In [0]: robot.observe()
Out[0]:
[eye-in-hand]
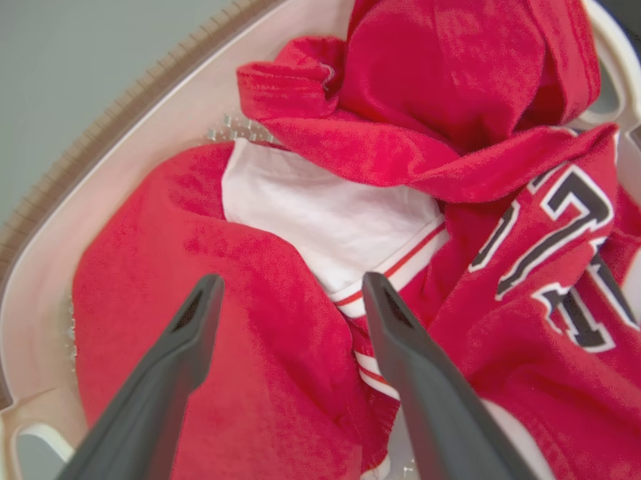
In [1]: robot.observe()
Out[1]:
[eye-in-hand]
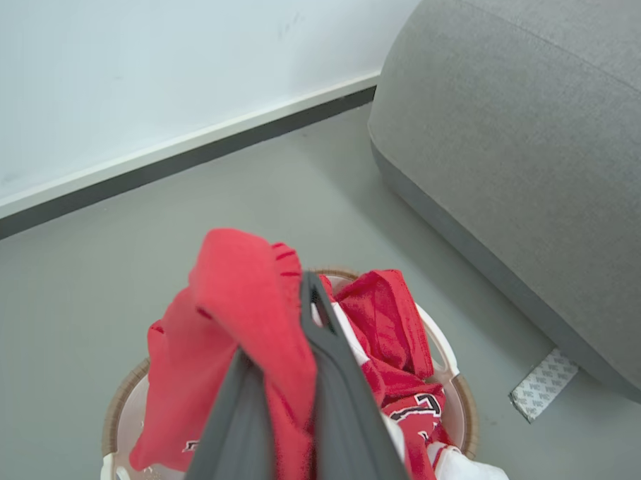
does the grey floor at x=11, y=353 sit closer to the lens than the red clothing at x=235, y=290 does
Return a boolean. false
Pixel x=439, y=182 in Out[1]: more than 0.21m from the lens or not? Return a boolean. true
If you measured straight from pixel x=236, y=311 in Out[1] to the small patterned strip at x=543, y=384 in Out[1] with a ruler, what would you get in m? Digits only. 0.557
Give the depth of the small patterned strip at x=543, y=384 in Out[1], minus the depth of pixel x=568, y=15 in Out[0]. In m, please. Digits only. 0.344
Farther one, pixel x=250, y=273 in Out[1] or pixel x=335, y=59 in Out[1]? pixel x=335, y=59 in Out[1]
